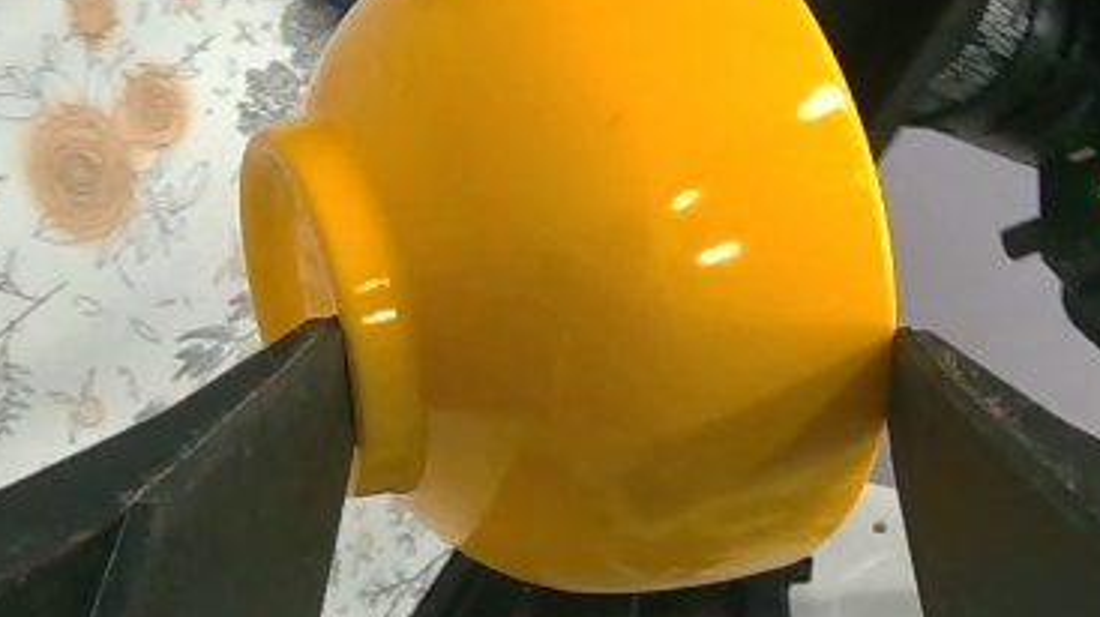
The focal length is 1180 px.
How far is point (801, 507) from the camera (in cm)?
14.7
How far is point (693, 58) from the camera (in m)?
0.138
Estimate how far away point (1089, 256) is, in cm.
30.7
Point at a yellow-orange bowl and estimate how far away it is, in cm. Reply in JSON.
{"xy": [570, 184], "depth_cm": 13.4}
